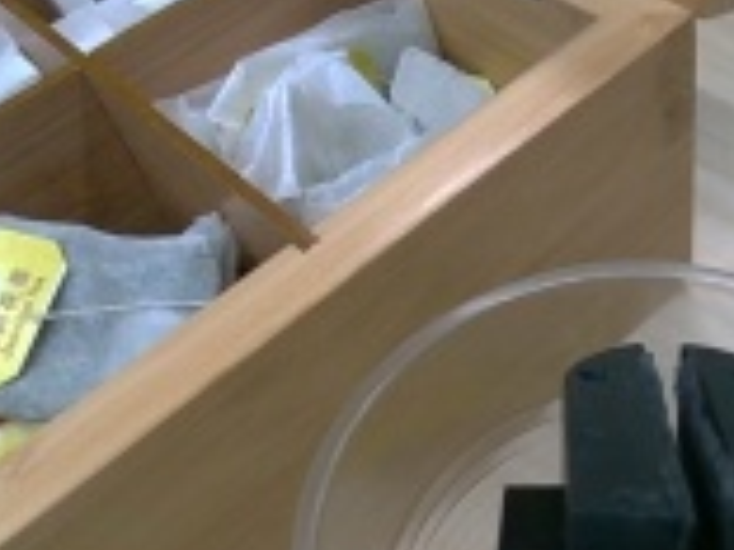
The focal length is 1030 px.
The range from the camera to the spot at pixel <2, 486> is 5.8 in.
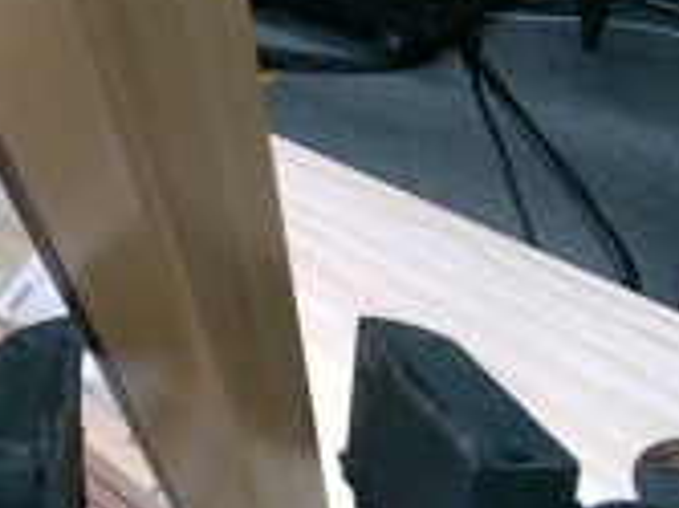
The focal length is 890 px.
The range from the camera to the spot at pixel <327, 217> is 17.5 in.
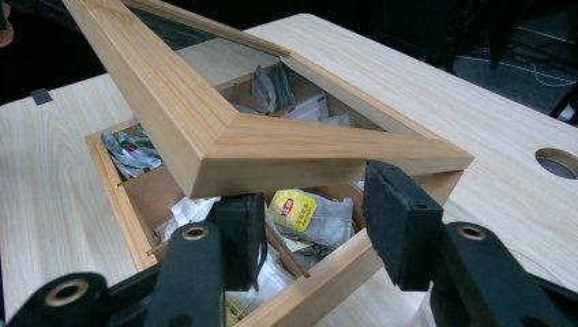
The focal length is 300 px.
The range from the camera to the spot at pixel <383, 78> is 18.3 in.
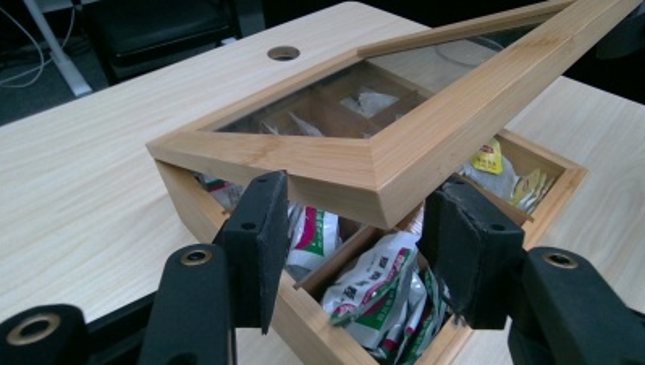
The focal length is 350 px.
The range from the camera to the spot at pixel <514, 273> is 2.7 in.
